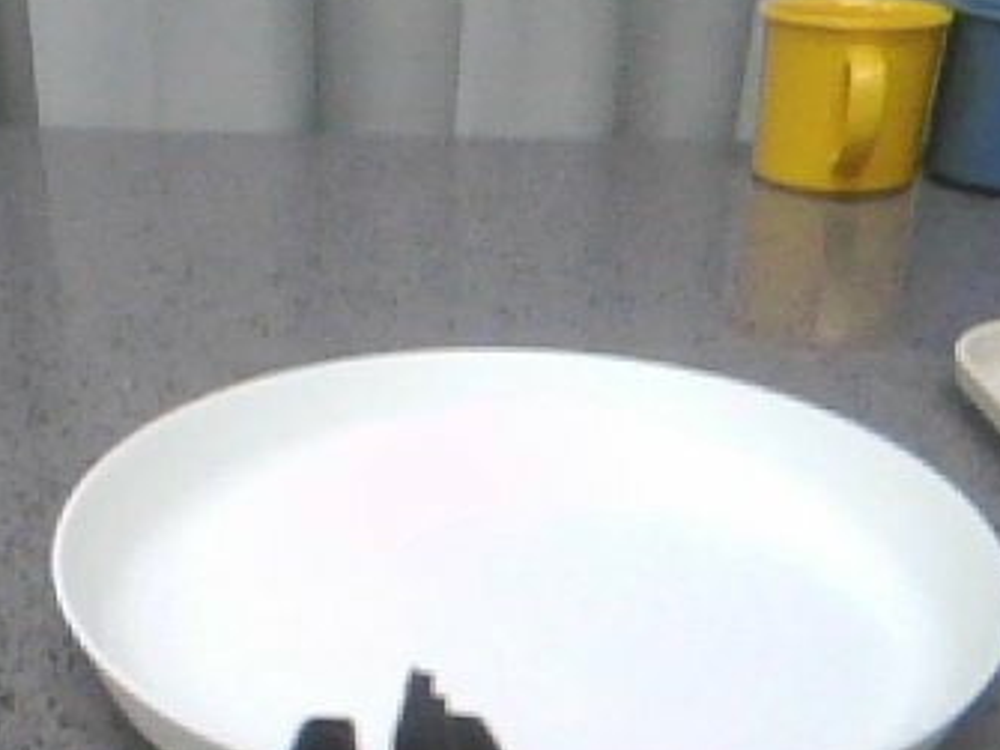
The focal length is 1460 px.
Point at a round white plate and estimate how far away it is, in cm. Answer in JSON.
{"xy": [532, 584], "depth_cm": 31.1}
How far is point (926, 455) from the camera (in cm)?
37.8
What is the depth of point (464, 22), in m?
0.687
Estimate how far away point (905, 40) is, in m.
0.574
